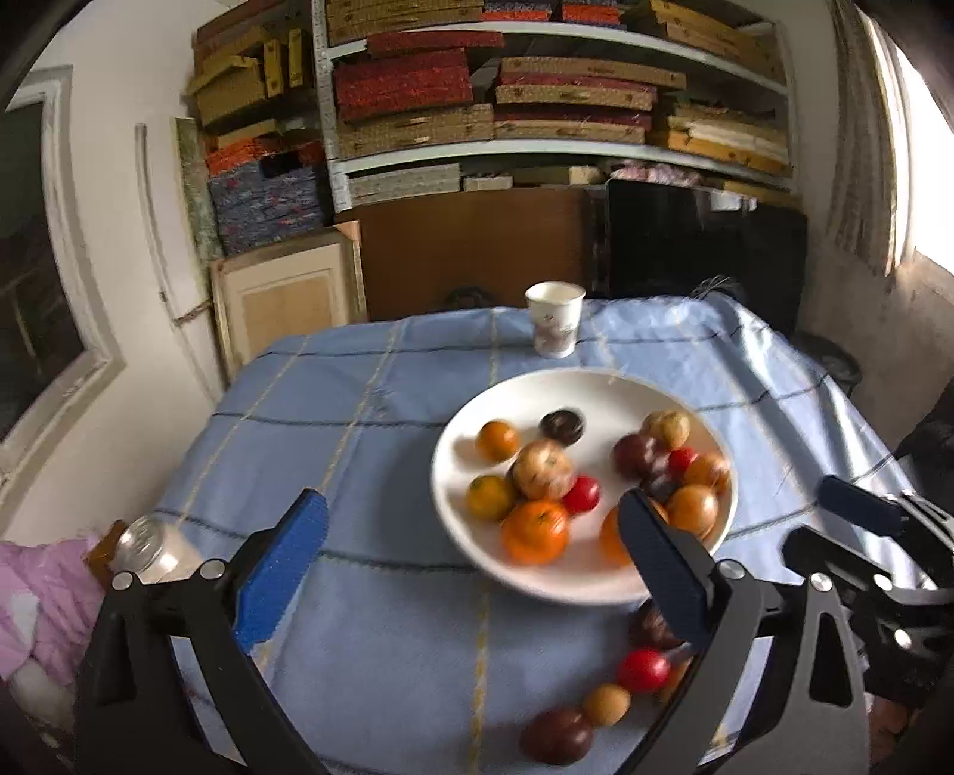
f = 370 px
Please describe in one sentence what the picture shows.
The picture shows a gripper with blue pads above a table covered by a blue checked cloth, on which a white plate holds assorted round fruit-like items, with a paper cup behind it and shelves of stacked boxes in the background.
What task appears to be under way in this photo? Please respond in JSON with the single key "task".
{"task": "handling small round fruit-like items on and around a dish with a gripper"}
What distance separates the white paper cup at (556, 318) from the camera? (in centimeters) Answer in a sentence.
Along the camera's viewing axis, the white paper cup at (556, 318) is 43.9 cm out.
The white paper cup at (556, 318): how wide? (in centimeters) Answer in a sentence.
The breadth of the white paper cup at (556, 318) is about 6.4 cm.
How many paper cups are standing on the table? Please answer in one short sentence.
There is one paper cup on the table.
